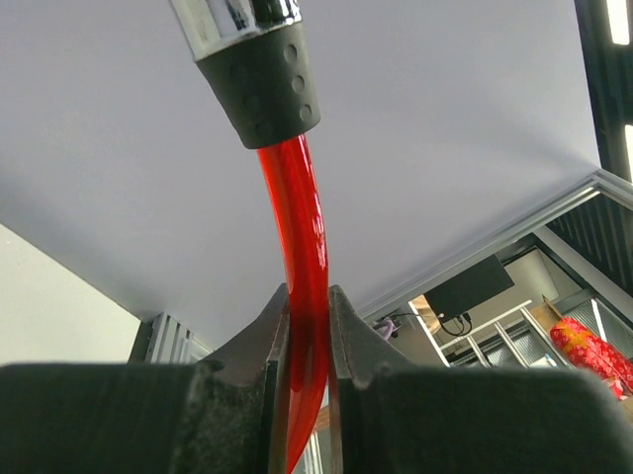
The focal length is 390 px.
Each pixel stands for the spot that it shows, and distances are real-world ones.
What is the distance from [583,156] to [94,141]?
90.8 centimetres

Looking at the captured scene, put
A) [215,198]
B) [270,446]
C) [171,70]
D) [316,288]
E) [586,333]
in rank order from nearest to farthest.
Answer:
[270,446] < [316,288] < [171,70] < [215,198] < [586,333]

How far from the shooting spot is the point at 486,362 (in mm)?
4061

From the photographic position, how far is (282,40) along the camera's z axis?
8.1 centimetres

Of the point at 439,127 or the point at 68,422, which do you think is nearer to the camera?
the point at 68,422

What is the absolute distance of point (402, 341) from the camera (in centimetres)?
117.3

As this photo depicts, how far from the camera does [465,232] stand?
32.72 inches

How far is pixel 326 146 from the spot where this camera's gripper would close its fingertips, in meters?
0.546

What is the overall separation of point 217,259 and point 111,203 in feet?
0.713

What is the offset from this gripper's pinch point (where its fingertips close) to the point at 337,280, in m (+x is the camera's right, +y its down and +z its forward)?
(0.046, 0.066, 0.699)

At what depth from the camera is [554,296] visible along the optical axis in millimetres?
4112

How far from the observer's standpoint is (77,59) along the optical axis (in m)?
0.548

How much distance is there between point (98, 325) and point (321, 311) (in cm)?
68.6

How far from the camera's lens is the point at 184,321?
0.859 metres

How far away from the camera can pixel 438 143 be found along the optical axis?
696mm

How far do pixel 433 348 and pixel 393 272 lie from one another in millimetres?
374

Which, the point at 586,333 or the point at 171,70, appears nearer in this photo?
the point at 171,70

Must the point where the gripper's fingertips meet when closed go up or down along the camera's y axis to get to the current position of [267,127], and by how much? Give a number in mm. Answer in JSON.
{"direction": "up", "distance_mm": 45}

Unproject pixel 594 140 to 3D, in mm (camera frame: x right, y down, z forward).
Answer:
(546, -201, 750)

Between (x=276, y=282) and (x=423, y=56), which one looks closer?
(x=423, y=56)

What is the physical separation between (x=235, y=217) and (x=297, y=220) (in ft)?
2.134

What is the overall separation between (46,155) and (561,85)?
879 mm

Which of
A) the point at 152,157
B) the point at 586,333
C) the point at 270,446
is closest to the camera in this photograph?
the point at 270,446

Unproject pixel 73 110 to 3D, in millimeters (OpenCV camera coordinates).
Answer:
(-376, -204, 584)

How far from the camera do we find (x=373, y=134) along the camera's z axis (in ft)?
2.177

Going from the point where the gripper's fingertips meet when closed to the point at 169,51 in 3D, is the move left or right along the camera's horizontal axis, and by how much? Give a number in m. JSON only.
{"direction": "left", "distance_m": 0.216}

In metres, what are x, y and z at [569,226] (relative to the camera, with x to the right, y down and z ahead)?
(2.866, -0.181, 4.351)
